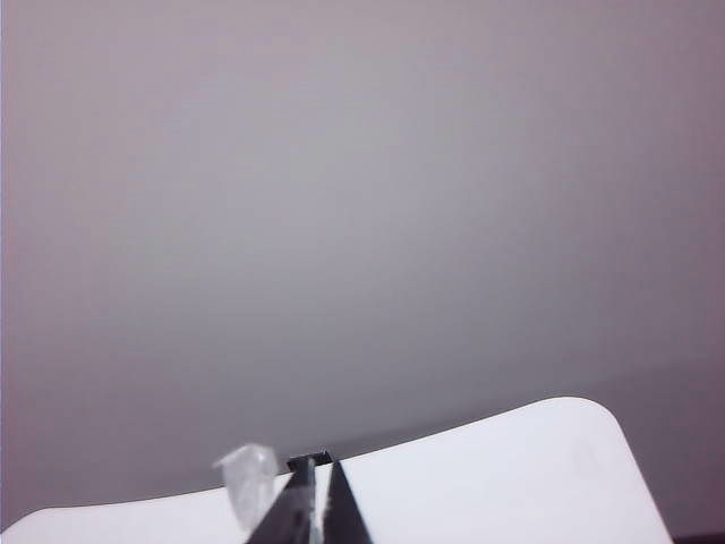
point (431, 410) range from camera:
87.4 cm.
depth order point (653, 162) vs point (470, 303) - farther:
Point (470, 303).
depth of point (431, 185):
69.5 cm.
